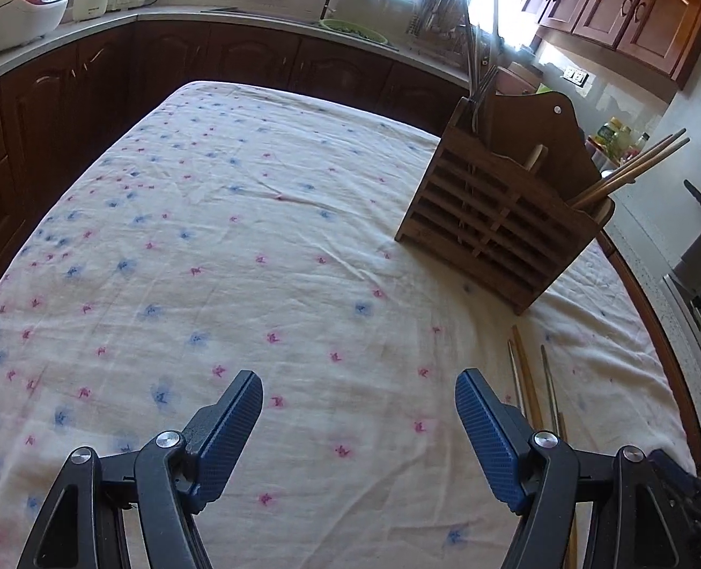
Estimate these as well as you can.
* **point 363,432 depth estimate:** 16.9 centimetres
* **nearer of point 166,463 and point 124,353:** point 166,463
* **depth reading for point 488,450:** 8.0 centimetres
* **farther object (point 88,268 | point 219,435):** point 88,268
* **distance between point 219,435 and point 369,47:** 128.6 centimetres
